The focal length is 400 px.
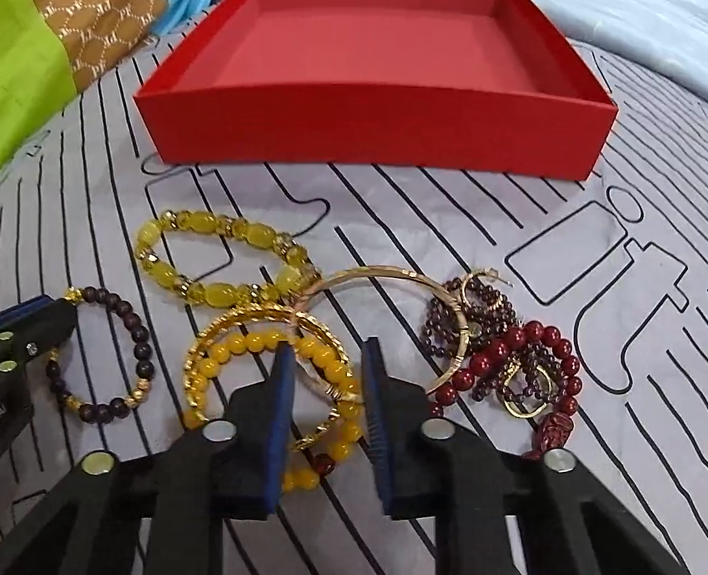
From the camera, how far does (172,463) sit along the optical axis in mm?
65

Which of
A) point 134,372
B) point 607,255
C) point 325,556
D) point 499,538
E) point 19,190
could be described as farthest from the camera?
point 19,190

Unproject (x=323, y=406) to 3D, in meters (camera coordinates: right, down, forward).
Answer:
(-0.011, 0.043, 0.139)

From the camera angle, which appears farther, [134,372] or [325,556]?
[134,372]

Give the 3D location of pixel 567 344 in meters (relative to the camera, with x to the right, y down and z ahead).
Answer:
(0.078, 0.022, 0.131)

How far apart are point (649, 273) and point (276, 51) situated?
0.29 meters

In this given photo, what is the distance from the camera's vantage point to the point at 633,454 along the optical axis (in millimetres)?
120

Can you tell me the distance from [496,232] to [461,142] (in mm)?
46

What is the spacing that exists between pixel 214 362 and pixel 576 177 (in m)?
0.20

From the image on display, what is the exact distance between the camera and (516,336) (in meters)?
0.13

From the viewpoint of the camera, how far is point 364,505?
121 millimetres

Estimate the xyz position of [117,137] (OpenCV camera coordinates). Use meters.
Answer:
(-0.160, -0.100, 0.225)

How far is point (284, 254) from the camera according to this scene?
6.59 inches

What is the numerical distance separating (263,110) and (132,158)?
0.336 ft

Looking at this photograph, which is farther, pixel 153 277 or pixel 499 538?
pixel 153 277

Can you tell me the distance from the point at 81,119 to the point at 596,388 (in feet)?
1.21

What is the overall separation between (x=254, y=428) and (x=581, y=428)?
0.12 meters

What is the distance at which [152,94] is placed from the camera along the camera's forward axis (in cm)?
16.2

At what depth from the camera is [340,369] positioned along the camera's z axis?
0.14 metres

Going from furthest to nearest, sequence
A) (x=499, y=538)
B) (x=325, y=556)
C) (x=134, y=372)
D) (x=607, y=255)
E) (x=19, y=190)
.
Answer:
1. (x=19, y=190)
2. (x=607, y=255)
3. (x=134, y=372)
4. (x=325, y=556)
5. (x=499, y=538)

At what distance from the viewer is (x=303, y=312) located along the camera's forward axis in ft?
0.50

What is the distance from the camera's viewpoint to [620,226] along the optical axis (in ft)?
0.58

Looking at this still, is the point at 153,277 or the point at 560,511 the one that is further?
the point at 153,277
